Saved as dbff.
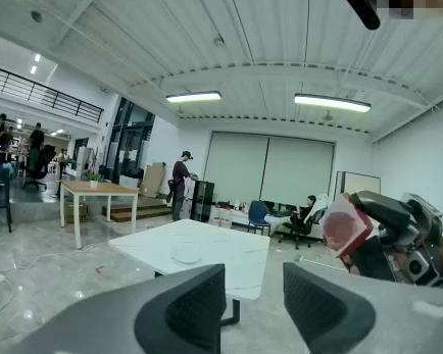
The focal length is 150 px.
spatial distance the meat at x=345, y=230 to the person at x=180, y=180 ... 3.4 meters
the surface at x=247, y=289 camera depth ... 0.4 meters
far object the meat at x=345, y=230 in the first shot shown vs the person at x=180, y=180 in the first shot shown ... the person
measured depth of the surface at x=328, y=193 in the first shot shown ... 3.2 meters
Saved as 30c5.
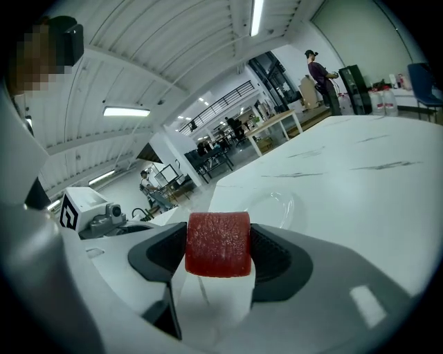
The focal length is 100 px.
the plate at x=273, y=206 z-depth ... 0.2 meters
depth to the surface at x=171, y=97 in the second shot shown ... 2.5 meters
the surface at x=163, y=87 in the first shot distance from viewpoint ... 3.1 meters
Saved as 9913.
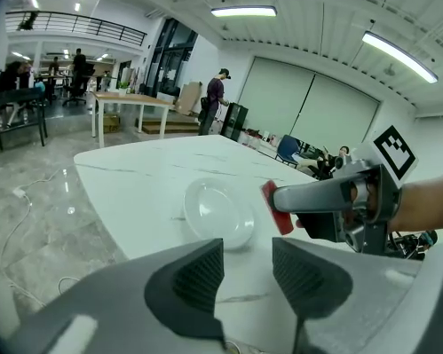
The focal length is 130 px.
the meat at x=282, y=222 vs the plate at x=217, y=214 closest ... the meat
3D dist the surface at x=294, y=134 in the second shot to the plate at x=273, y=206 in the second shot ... 3.0 meters
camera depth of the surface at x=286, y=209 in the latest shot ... 0.1 meters
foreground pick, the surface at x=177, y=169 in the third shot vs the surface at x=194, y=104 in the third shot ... the surface at x=177, y=169 in the third shot
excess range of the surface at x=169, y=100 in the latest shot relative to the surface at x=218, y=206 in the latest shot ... 4.0 meters
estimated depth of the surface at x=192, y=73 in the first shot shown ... 2.5 meters
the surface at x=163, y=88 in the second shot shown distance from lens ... 2.0 meters
